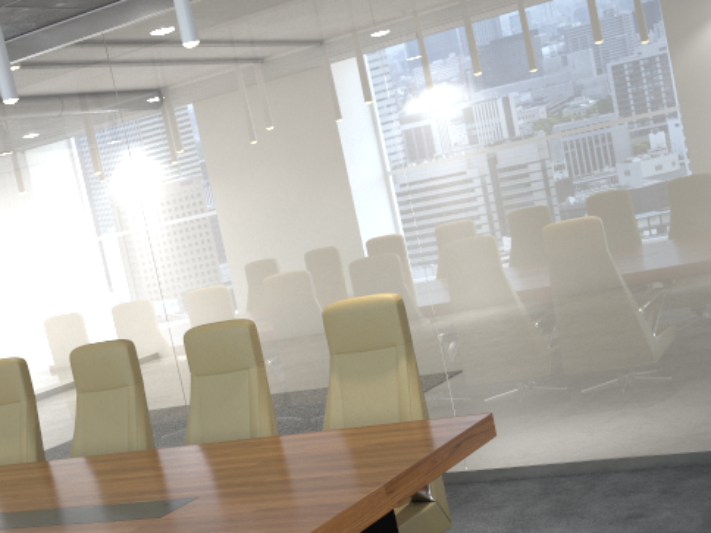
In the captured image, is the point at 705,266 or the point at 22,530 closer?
the point at 22,530

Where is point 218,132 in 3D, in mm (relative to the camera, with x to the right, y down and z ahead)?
(-906, -879, 8580)

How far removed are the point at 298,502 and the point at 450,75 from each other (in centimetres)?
390

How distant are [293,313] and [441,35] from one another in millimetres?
2028

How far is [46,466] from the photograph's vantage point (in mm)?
6429

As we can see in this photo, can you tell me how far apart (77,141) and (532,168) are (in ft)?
10.9

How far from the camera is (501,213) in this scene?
778cm

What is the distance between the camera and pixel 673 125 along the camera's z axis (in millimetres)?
7270

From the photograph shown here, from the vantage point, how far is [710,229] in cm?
726

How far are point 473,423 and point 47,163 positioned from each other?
499 cm

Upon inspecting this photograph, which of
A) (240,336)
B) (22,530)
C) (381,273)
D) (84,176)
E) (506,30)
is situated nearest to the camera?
(22,530)

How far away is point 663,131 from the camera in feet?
23.9

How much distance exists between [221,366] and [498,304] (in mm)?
1967

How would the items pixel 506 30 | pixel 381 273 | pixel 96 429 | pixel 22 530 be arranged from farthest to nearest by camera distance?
pixel 381 273 → pixel 506 30 → pixel 96 429 → pixel 22 530

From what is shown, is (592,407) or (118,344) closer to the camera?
(118,344)

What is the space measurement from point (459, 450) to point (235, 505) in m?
0.96

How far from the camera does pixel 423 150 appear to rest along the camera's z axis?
7943mm

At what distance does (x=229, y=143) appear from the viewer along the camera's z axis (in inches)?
337

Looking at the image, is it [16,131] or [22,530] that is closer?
[22,530]

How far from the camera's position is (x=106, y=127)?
898 cm

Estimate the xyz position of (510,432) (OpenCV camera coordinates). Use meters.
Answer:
(0.93, 1.01, 7.95)

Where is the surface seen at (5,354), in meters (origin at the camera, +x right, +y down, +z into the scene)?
(-2.67, 0.67, 9.73)

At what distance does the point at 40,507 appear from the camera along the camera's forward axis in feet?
17.6
